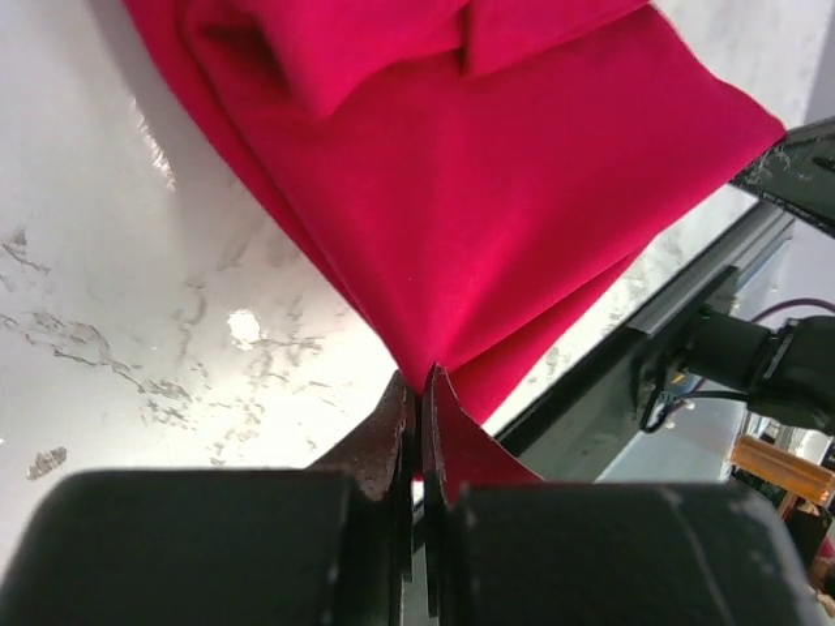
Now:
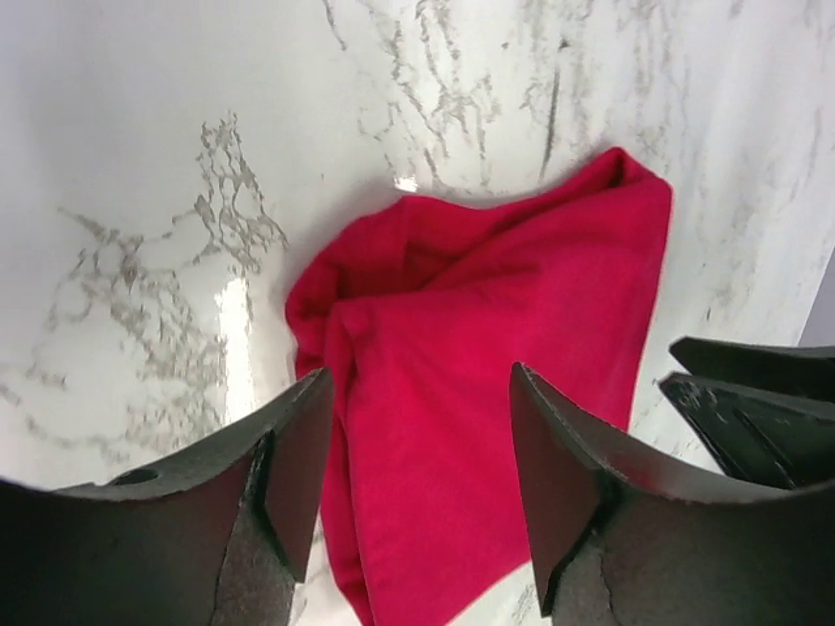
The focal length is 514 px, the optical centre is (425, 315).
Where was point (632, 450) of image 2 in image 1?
on the gripper
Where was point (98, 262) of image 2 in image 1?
out of view
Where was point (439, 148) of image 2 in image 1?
out of view
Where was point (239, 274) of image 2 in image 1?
out of view
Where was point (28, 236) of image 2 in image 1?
out of view
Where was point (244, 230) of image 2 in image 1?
out of view
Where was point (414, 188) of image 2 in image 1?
out of view
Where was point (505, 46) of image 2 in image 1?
out of view
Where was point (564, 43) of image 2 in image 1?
out of view
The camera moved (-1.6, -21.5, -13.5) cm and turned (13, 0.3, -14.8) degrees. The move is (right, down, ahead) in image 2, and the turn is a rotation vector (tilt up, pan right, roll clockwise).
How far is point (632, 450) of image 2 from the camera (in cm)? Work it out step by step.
Same point in image 1: it moves with the camera, so can't triangulate
Depth by eye ≈ 8.8 cm
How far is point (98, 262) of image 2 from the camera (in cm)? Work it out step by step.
Same point in image 1: out of view, so can't triangulate
Depth by eye ≈ 15.2 cm
